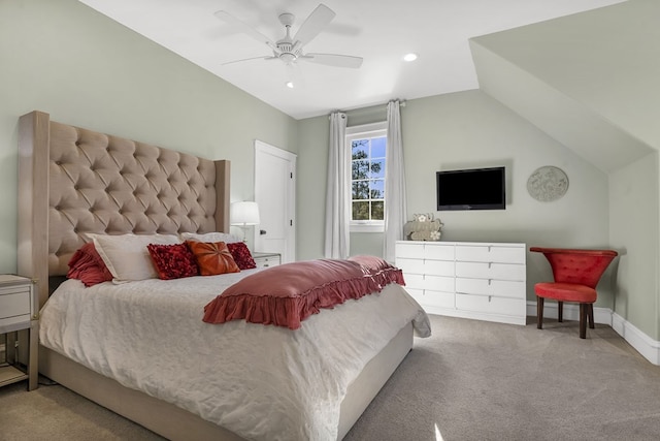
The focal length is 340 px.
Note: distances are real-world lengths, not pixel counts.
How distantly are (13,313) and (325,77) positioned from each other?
3.47 meters

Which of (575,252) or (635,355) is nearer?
(635,355)

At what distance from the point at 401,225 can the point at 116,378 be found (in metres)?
3.60

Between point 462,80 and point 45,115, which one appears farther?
point 462,80

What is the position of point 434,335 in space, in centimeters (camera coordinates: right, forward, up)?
(101, 327, -111)

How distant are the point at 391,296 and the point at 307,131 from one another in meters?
3.59

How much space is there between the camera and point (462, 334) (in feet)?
10.9

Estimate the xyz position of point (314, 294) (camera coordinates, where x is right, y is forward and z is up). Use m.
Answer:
(-0.08, 1.60, -0.35)

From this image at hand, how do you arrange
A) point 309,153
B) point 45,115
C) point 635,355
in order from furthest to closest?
point 309,153
point 635,355
point 45,115

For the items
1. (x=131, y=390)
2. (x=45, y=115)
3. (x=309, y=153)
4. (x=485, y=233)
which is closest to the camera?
(x=131, y=390)

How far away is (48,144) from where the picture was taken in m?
2.30

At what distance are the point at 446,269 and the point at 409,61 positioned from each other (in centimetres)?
236

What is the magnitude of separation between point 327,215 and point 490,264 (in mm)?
2318

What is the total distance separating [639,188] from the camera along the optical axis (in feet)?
9.62

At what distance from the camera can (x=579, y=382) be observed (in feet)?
7.47

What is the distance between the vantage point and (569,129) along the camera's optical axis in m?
3.38

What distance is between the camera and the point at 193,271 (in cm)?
249

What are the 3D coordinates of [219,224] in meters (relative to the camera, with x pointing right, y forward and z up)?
(-1.22, 3.71, -0.05)

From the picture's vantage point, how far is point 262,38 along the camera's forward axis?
264 cm

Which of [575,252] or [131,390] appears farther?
[575,252]

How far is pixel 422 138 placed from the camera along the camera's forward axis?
4605 millimetres

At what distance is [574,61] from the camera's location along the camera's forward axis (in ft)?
9.28

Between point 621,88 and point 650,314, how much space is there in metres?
1.83
